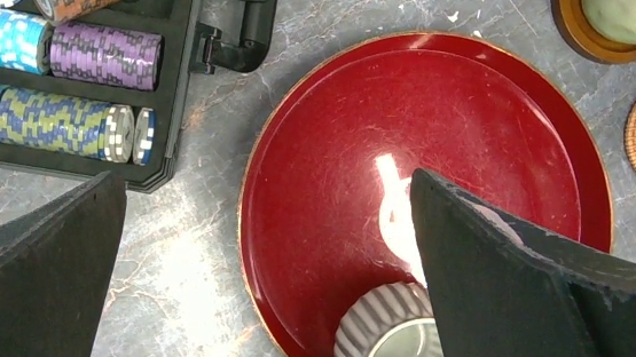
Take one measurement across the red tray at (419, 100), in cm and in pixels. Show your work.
Actual size ≈ 29.4 cm
Edge pixels: (243, 271), (569, 103)
Size in pixels = sqrt((569 - 243)^2 + (271 - 103)^2) = 367 px
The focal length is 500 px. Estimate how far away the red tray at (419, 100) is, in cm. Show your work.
Depth = focal length * actual size / size in pixels = 500 * 29.4 / 367 = 40.1 cm
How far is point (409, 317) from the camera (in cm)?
32.4
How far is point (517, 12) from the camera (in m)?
0.426
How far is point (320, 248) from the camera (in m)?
0.397
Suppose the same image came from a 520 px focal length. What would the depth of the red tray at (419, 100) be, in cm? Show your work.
Depth = focal length * actual size / size in pixels = 520 * 29.4 / 367 = 41.7 cm
